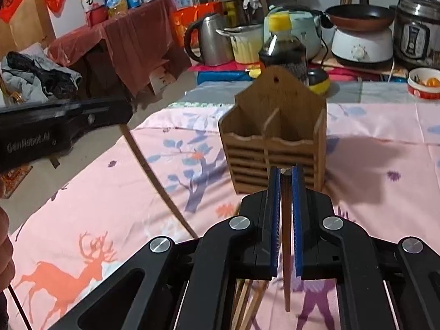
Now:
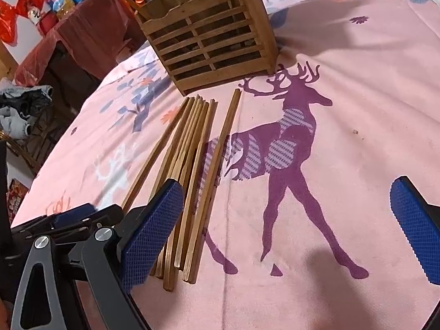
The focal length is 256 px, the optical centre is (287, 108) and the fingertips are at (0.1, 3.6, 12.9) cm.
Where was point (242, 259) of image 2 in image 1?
out of view
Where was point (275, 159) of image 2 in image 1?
[311, 284]
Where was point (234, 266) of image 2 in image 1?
out of view
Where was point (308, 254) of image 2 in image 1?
out of view
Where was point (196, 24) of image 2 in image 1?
[271, 156]
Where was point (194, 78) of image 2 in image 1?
[251, 187]
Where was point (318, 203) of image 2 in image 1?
[333, 319]
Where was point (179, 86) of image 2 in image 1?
[236, 187]
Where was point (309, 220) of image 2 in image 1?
[326, 327]
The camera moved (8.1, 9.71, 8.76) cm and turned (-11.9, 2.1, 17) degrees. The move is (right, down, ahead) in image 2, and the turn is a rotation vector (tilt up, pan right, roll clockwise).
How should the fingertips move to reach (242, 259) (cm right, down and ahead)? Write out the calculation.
Same point in image 1: out of view, so can't triangulate
Depth ≈ 14.8 cm
Right of the camera ≈ -3.0 cm
Down from the camera ≈ 10.2 cm
From the fingertips = (right, down, depth) - fingertips = (-3.0, 10.2, 14.8) - (0.1, 3.6, 12.9) = (-3.1, 6.6, 1.9) cm
Between the fingers? no
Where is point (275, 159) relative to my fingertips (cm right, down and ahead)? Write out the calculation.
Same point in image 1: (311, 284)
Lens distortion: too large to triangulate
Depth ≈ 20.2 cm
Right of the camera = (x - centre x) · depth / focal length = (275 - 287) · 20.2 / 256 = -0.9 cm
Down from the camera = (y - centre y) · depth / focal length = (159 - 108) · 20.2 / 256 = 4.0 cm
From the fingertips = (right, down, depth) - fingertips = (-0.9, 4.0, 20.2) - (0.1, 3.6, 12.9) = (-1.0, 0.4, 7.3) cm
Between the fingers? no
